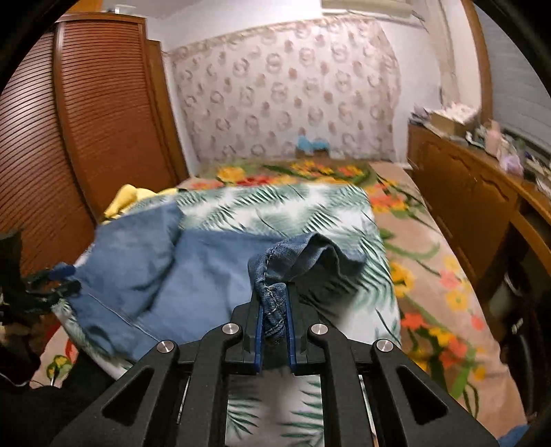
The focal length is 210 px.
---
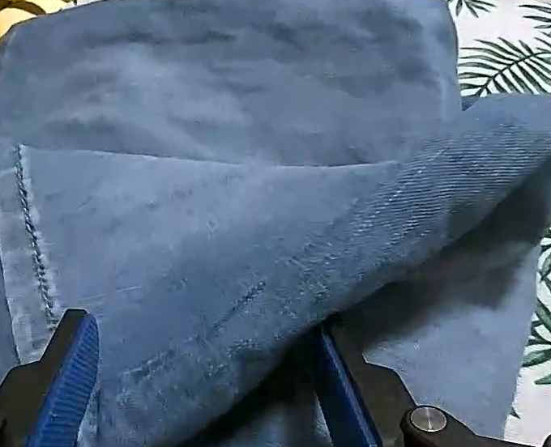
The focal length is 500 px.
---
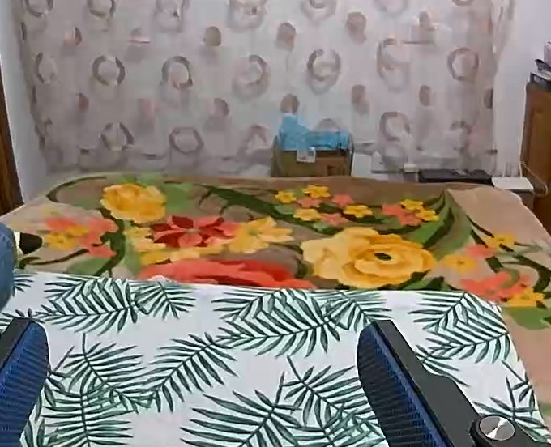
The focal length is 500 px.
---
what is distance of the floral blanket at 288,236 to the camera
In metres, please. 1.23
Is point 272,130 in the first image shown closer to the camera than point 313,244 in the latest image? no
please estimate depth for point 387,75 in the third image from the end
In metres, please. 1.38
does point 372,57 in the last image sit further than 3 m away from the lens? no
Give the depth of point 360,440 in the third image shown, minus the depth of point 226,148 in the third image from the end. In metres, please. -1.75
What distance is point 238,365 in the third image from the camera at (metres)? 0.46
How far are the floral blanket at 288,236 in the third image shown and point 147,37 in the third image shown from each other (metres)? 1.22
